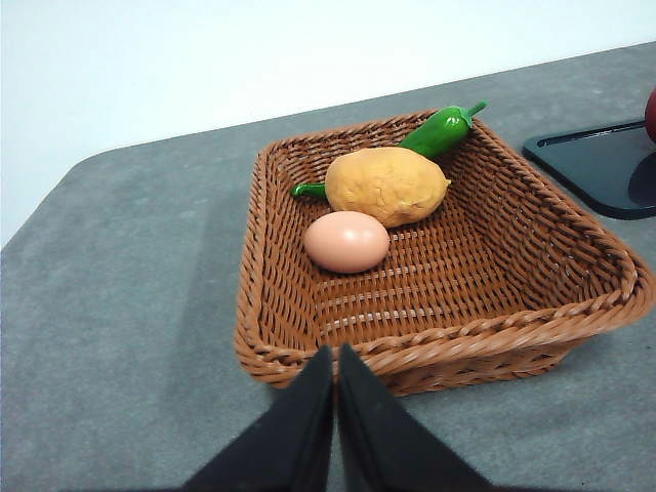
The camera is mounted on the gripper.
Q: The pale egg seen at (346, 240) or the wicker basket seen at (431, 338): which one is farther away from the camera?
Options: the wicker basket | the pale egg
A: the pale egg
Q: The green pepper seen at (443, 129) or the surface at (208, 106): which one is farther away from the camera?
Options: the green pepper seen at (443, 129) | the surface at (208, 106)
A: the surface at (208, 106)
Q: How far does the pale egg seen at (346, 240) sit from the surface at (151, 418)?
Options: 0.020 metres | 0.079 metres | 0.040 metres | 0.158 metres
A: 0.158 metres
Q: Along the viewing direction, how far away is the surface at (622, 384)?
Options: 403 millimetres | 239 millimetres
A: 239 millimetres
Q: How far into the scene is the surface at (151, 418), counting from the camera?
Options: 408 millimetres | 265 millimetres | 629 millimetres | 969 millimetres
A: 265 millimetres
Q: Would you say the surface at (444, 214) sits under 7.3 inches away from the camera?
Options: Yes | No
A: No
